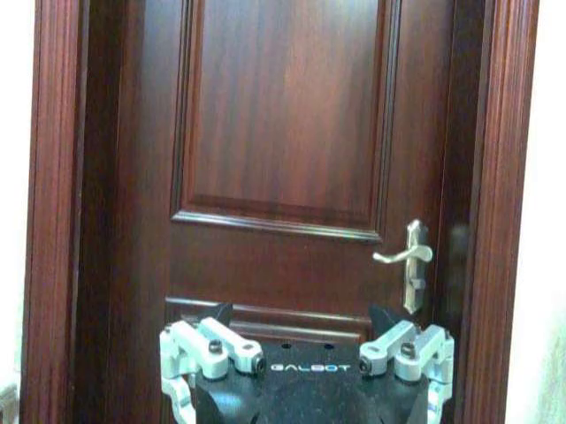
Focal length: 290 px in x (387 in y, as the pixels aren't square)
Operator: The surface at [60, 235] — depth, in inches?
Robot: around 19.0 in
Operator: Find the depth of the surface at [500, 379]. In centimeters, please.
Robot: around 48.5 cm
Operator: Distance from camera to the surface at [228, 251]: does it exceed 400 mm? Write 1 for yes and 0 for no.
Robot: 1
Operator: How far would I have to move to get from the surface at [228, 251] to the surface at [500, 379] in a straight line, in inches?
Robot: around 20.4 in
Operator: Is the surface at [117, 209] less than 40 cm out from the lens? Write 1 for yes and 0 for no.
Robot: 0
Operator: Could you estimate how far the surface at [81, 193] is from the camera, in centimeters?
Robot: around 49.7 cm
